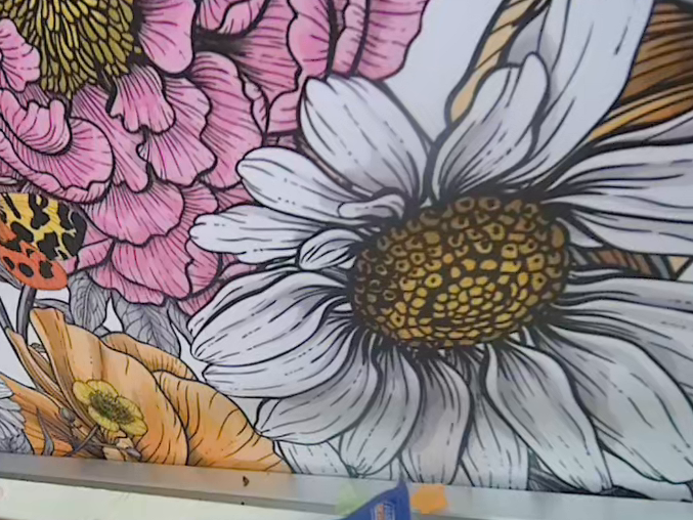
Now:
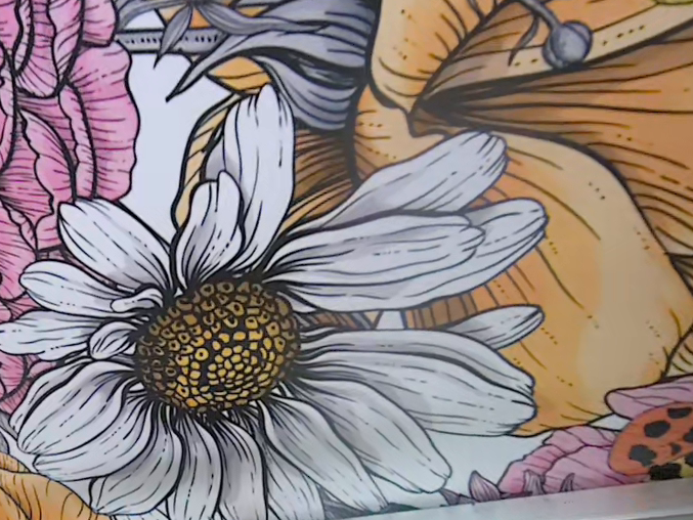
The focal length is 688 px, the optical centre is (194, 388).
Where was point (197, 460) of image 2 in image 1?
[391, 398]
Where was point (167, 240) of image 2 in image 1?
[431, 136]
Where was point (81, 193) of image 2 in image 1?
[337, 68]
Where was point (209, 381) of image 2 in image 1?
[433, 313]
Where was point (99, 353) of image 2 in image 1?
[309, 263]
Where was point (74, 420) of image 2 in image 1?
[260, 333]
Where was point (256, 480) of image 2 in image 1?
[455, 432]
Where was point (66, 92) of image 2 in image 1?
out of view
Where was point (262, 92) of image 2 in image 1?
out of view
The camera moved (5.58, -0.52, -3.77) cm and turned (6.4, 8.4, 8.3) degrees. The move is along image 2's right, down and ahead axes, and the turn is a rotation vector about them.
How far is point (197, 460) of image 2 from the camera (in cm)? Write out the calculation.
Match in image 1: (391, 398)
Lens distortion: small
Without the rotation = (391, 398) rotated by (-6.4, -8.4, -8.3) degrees = (291, 453)
Disparity in x = 291 - 197 = 94 px
Pixels from centre = 291 - 194 = 97 px
Depth = (focal length × move right - pixels from centre × move ahead) / disparity = (688 × 5.58 - 97 × (-3.77)) / 94 = (3839.04 - (-365.69)) / 94 = 4204.73 / 94 = 44.7 cm
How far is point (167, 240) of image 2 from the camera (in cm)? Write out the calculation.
Match in image 1: (431, 136)
Lens distortion: small, but non-square pixels can throw off triangulation
Estimated depth ≈ 34.5 cm
